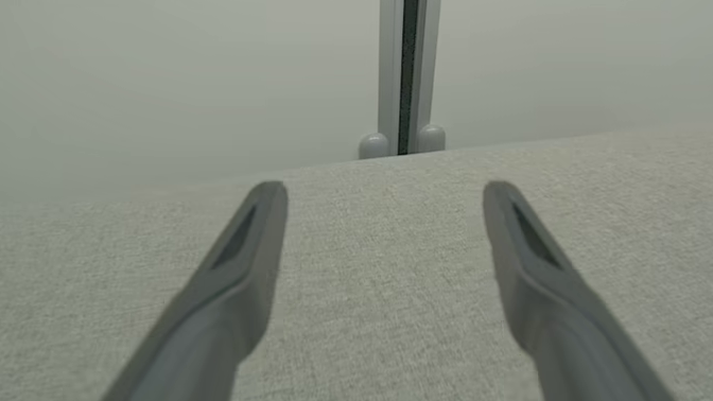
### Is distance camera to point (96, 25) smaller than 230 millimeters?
No

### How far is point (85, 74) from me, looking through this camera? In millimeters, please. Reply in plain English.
Looking through the camera, point (85, 74) is about 545 millimeters away.

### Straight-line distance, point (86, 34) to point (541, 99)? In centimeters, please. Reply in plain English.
Measured in 3D, the distance from point (86, 34) to point (541, 99) is 55.5 centimeters.

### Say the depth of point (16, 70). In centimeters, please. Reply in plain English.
Point (16, 70) lies at roughly 52.7 centimeters from the camera.

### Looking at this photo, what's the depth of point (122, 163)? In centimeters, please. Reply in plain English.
The depth of point (122, 163) is 60.2 centimeters.

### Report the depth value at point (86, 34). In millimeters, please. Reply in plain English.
Point (86, 34) lies at roughly 526 millimeters from the camera.

